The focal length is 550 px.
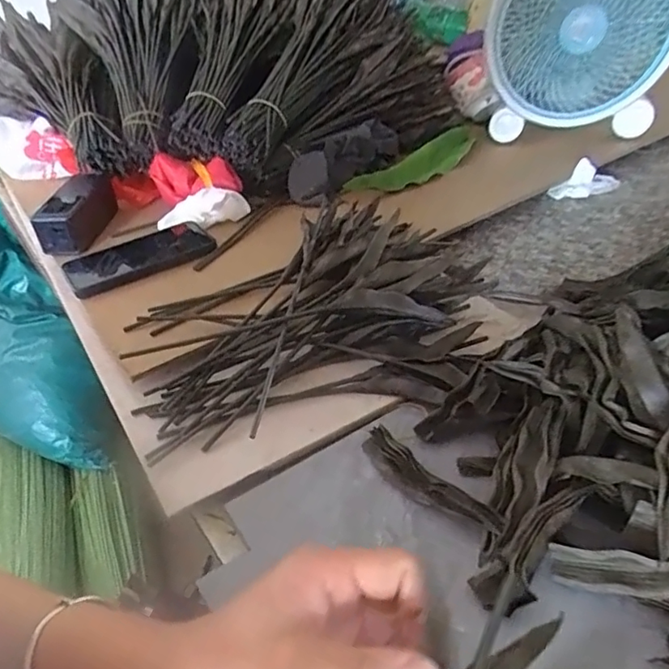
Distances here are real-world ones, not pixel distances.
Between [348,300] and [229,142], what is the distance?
0.332 metres

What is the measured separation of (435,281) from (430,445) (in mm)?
146

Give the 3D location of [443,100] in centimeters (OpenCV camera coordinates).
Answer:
(14.3, -31.2, 79.3)

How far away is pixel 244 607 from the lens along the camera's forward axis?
0.724 feet

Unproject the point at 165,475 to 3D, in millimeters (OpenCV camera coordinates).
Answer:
(-125, 105, 386)

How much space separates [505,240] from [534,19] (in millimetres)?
334

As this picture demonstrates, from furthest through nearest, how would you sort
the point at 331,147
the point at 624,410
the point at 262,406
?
the point at 331,147
the point at 262,406
the point at 624,410

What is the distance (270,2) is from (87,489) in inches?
36.04

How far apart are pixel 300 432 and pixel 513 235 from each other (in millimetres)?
349

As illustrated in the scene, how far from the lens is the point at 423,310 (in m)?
0.463

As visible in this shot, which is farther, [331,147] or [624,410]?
[331,147]

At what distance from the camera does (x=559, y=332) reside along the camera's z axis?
447 mm

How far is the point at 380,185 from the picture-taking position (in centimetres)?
69.0

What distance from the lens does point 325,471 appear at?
0.400 metres

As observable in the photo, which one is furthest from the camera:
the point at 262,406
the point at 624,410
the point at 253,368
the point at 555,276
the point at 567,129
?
the point at 567,129

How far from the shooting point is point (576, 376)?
38.2 cm

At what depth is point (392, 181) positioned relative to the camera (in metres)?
0.690

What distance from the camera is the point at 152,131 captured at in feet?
2.350

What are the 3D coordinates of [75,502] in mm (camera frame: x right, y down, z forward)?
(-531, 345, 1044)

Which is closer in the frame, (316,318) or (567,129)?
(316,318)

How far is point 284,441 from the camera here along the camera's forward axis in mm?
413

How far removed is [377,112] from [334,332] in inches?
15.57

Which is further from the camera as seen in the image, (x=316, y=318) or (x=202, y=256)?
(x=202, y=256)
